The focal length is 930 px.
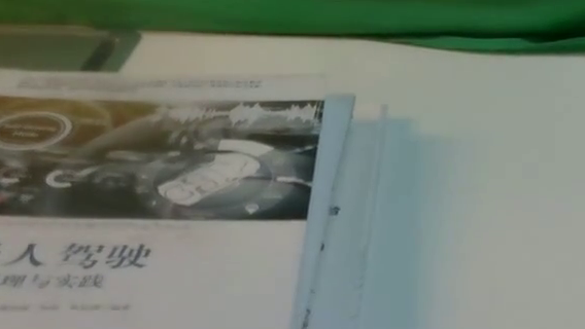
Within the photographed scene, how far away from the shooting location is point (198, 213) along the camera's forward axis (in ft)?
1.149

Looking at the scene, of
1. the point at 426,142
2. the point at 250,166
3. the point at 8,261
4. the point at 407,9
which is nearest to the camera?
the point at 8,261

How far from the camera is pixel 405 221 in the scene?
0.405 meters

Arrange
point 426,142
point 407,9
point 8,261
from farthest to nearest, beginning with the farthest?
point 407,9 > point 426,142 > point 8,261

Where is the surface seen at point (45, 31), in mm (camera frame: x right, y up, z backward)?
(-150, 81, -613)

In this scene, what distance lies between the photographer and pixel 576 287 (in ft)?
1.150

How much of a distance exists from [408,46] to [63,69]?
0.199 metres

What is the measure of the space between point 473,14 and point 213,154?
0.754 feet

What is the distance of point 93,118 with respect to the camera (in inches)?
16.71

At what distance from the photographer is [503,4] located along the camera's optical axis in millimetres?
546

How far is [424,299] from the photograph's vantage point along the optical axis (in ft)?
1.163

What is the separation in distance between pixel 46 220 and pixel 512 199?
0.195m

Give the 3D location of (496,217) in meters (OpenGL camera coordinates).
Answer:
(0.088, -0.023, -0.398)

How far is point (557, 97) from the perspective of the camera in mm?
491

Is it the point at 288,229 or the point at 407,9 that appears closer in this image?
the point at 288,229

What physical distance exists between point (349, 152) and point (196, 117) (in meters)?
0.074

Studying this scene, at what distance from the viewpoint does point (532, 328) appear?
333 millimetres

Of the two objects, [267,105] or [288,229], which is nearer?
[288,229]

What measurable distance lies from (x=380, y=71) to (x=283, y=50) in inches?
2.66

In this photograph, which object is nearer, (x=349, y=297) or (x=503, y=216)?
(x=349, y=297)

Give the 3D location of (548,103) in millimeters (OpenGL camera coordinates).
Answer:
(135, 33, -487)

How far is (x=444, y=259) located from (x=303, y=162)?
0.070 meters

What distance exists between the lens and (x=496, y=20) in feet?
1.793
